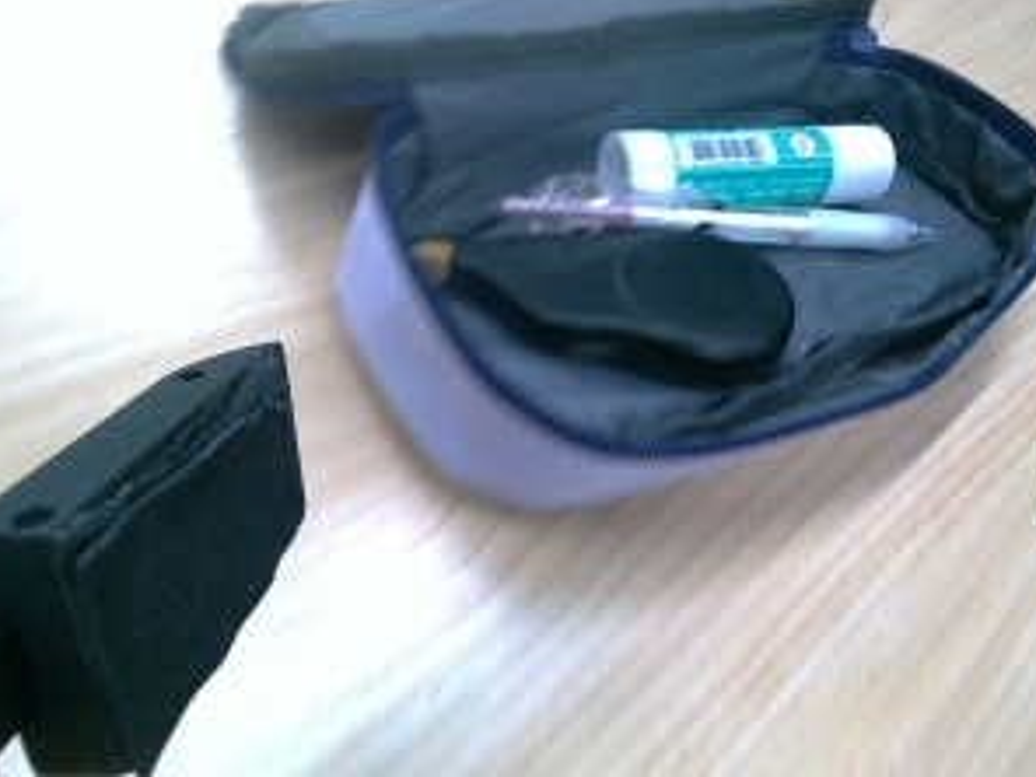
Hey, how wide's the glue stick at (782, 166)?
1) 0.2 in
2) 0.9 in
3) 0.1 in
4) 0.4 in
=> 2)
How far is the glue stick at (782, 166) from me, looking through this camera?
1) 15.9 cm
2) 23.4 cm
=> 2)
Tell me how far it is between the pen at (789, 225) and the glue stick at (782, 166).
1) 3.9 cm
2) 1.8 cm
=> 2)
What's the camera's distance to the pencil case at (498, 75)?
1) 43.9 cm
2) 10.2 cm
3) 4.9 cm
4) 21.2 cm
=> 4)
